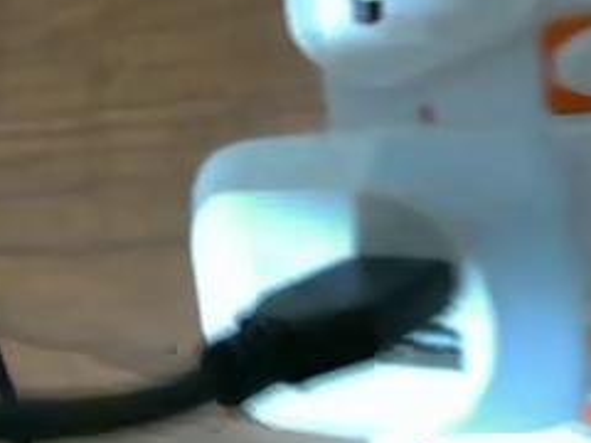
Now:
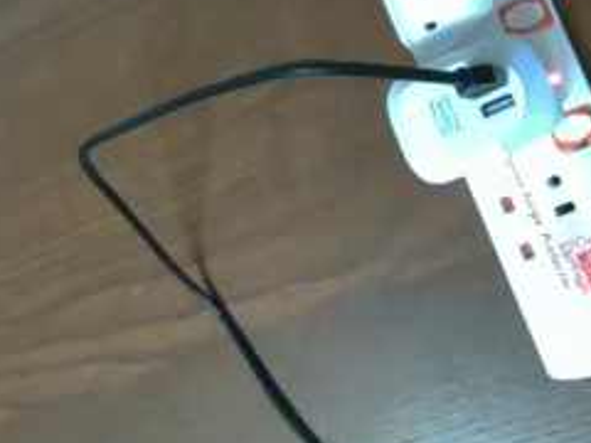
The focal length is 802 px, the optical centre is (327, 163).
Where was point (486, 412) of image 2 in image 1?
out of view
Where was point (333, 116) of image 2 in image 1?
[188, 102]
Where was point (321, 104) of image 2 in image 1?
[175, 72]
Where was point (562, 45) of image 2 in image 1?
out of view
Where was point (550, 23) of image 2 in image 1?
out of view
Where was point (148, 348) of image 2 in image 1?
out of view
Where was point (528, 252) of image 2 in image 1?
out of view
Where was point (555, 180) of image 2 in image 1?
out of view
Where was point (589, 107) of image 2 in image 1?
out of view
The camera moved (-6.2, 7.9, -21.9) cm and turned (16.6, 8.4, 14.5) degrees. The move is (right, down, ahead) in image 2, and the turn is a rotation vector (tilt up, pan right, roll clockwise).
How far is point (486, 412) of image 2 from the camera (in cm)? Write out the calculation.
In image 1: out of view, so can't triangulate
Estimated depth: about 38.7 cm
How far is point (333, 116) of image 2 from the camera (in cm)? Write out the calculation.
In image 1: (188, 102)
Lens distortion: small
Without the rotation = (188, 102) rotated by (-16.6, -8.4, -14.5) degrees = (77, 393)
Parallax in y = 393 - 116 = 277 px
Pixels from centre = 393 - 163 = 230 px
Depth = (focal length * move down - pixels from centre * move ahead) / parallax = (802 * 7.9 - 230 * (-21.9)) / 277 = (6335.8 - (-5037)) / 277 = 11372.8 / 277 = 41.1 cm
